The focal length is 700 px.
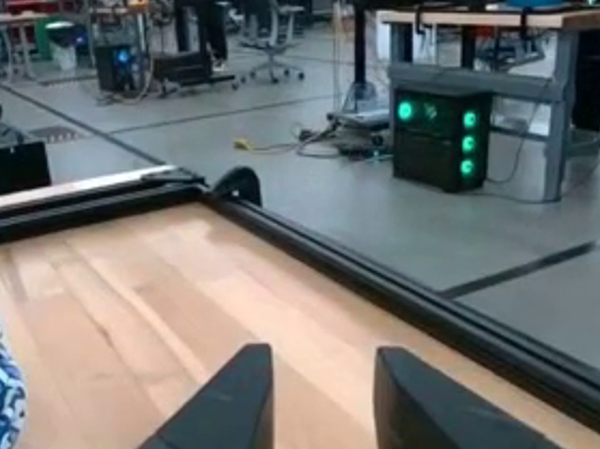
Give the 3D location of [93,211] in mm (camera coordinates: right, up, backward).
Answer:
(-235, 14, -776)

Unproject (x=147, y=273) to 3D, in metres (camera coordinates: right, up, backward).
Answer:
(-0.141, -0.046, -0.630)

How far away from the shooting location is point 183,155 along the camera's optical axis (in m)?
4.630

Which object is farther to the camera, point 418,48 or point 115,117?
point 115,117

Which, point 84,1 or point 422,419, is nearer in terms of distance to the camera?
point 422,419

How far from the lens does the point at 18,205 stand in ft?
2.641

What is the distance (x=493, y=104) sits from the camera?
3.772 m

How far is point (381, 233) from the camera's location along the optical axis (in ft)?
10.882

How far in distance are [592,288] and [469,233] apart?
0.691 m

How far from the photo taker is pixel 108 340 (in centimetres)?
50.8

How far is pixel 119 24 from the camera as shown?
580.6 centimetres

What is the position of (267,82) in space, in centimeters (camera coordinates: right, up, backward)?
(-30.9, 129.3, -648.0)

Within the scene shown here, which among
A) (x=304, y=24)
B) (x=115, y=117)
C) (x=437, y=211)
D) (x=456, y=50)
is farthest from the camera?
(x=304, y=24)

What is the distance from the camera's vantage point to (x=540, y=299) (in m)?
2.603

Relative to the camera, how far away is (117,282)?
0.611 metres

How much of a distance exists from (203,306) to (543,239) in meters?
2.859

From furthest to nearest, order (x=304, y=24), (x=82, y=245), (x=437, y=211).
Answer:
(x=304, y=24), (x=437, y=211), (x=82, y=245)

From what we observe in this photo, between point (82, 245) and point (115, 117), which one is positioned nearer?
point (82, 245)

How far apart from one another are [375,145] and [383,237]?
1.618 m

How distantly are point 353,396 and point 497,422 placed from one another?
359 mm

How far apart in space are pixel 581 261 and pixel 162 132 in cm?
324.6

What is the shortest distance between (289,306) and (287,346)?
2.68 inches

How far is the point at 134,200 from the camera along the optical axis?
0.800 m
